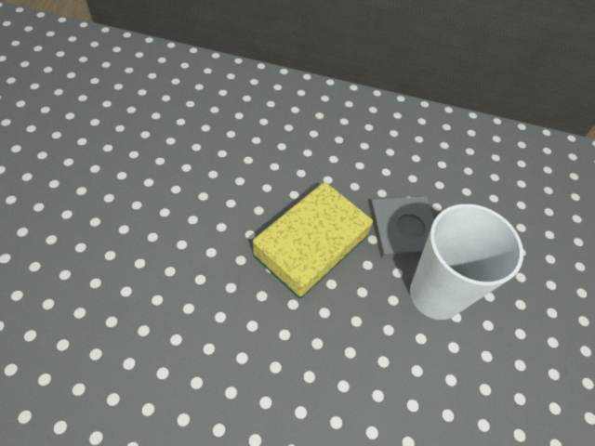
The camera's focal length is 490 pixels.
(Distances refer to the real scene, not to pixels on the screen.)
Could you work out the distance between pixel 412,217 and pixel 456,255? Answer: roughly 78 mm
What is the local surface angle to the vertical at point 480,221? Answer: roughly 6°
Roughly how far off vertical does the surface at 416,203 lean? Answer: roughly 90°
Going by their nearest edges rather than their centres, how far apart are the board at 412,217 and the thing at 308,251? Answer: roughly 11 mm
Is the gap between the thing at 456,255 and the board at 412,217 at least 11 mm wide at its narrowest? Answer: yes
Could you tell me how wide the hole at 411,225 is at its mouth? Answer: roughly 33 mm
